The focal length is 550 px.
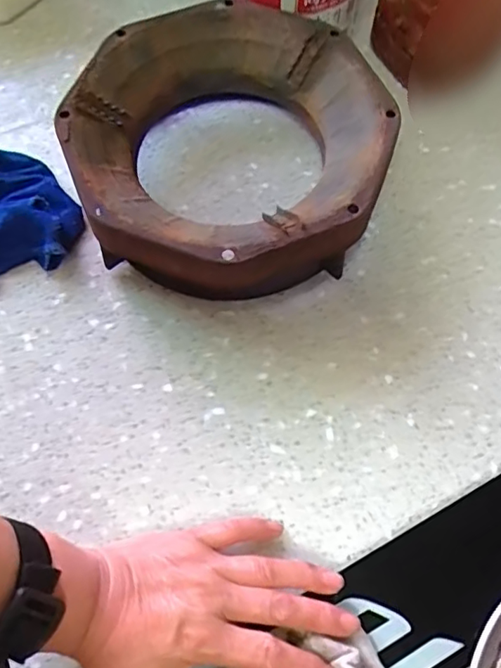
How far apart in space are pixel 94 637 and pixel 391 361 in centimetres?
26.7

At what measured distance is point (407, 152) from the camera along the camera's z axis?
1.608ft

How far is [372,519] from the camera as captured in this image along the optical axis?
1.216 ft

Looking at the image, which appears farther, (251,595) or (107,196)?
(107,196)

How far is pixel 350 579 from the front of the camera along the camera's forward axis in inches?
13.61

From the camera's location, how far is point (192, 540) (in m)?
0.345

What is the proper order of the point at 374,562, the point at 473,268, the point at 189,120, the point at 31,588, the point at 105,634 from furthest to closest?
the point at 189,120
the point at 473,268
the point at 374,562
the point at 105,634
the point at 31,588

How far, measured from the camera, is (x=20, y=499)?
0.373 metres

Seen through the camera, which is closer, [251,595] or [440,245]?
[251,595]

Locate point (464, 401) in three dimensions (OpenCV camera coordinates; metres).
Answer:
(0.158, 0.050, 0.404)

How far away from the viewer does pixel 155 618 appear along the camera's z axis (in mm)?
306

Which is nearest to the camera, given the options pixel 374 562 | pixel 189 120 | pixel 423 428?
pixel 374 562

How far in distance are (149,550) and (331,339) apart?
198 mm

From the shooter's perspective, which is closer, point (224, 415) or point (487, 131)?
point (224, 415)

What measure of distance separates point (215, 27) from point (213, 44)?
0.49 inches

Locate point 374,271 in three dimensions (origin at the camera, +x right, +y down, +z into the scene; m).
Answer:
(0.101, -0.051, 0.444)

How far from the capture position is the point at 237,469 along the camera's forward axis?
38.4 centimetres

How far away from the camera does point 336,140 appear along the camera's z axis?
1.396ft

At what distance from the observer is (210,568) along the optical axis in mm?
328

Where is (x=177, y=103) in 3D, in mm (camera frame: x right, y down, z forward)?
(-64, -201, 479)

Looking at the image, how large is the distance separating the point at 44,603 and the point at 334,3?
475 mm

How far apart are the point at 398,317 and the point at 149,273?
198mm

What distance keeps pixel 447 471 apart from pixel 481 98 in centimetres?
36.6
